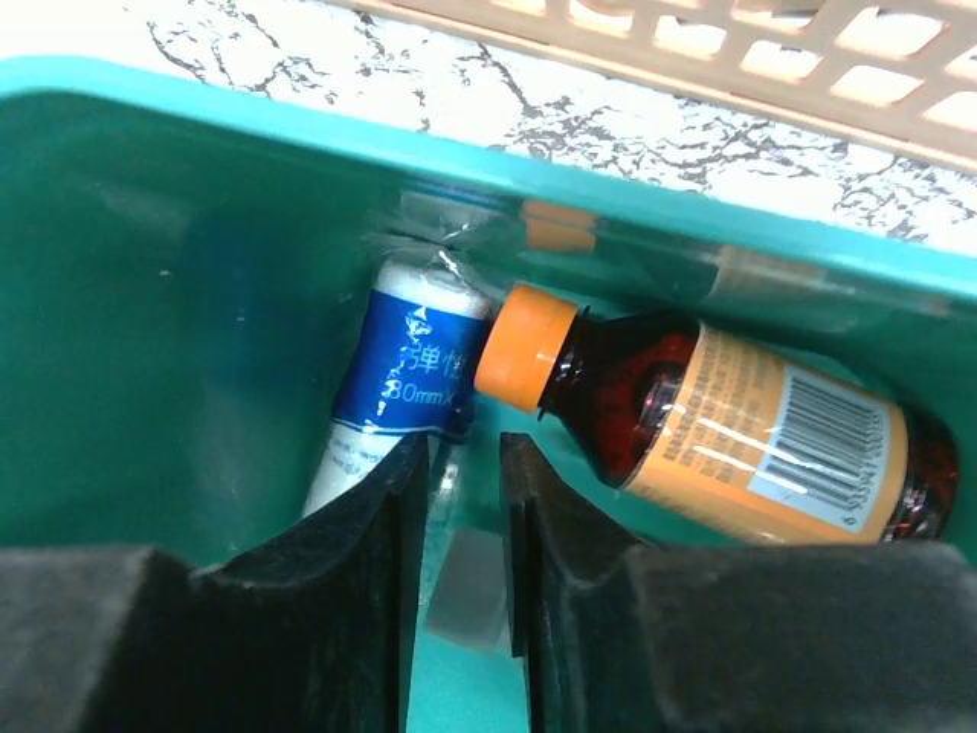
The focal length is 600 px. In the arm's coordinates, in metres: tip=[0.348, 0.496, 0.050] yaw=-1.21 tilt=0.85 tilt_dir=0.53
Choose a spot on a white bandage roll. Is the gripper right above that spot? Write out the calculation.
White bandage roll: pixel (405, 374)
Where the gripper would land: (471, 437)
Gap right in the picture ≈ -0.013 m
Gap up in the picture ≈ 0.017 m
Picture right, in the arm's axes = (cos(yaw), sin(yaw)) = (cos(-1.21), sin(-1.21)) = (0.353, -0.936)
Picture up, in the arm's axes = (-sin(yaw), cos(yaw)) = (0.936, 0.353)
Move = gap right × picture right + gap up × picture up = -0.013 × (0.353, -0.936) + 0.017 × (0.936, 0.353) = (0.011, 0.018) m
Goal = tip + move = (0.348, 0.496) + (0.011, 0.018) = (0.359, 0.514) m
Distance to move = √(0.011² + 0.018²) = 0.021 m
Lined up (within 0.02 m)? 0.021 ≥ 0.02, so no
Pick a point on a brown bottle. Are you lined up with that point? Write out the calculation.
Brown bottle: pixel (733, 435)
Where the gripper would land: (471, 437)
Gap right in the picture ≈ 0.059 m
Gap up in the picture ≈ 0.006 m
Picture right, in the arm's axes = (cos(yaw), sin(yaw)) = (cos(-1.21), sin(-1.21)) = (0.353, -0.936)
Picture up, in the arm's axes = (-sin(yaw), cos(yaw)) = (0.936, 0.353)
Move = gap right × picture right + gap up × picture up = 0.059 × (0.353, -0.936) + 0.006 × (0.936, 0.353) = (0.026, -0.053) m
Goal = tip + move = (0.348, 0.496) + (0.026, -0.053) = (0.374, 0.443) m
Distance to move = √(0.026² + (-0.053)²) = 0.059 m
Lined up (within 0.02 m)? 0.059 ≥ 0.02, so no
